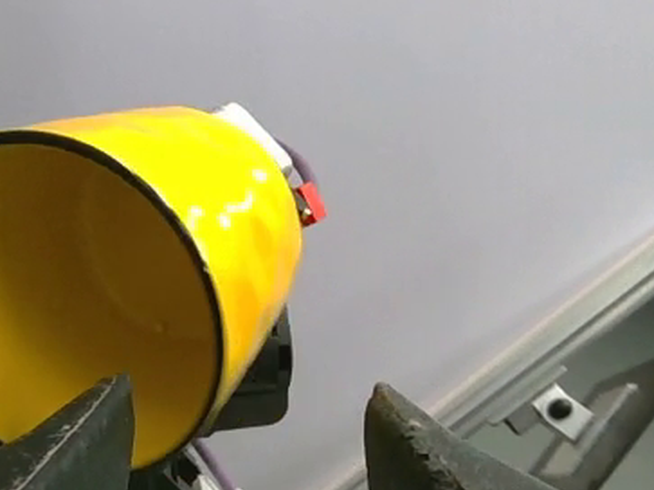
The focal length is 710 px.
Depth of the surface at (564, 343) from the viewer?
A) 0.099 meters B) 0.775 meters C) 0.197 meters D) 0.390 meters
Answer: B)
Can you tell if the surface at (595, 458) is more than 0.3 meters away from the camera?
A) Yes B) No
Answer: A)
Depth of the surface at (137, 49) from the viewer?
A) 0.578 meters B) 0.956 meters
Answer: A)
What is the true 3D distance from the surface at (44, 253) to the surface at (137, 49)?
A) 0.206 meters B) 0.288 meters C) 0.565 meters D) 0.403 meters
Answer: D)
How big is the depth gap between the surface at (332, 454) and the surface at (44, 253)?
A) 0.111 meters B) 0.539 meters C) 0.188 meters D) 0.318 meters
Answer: B)
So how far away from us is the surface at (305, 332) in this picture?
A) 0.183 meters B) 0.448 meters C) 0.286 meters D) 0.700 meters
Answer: D)
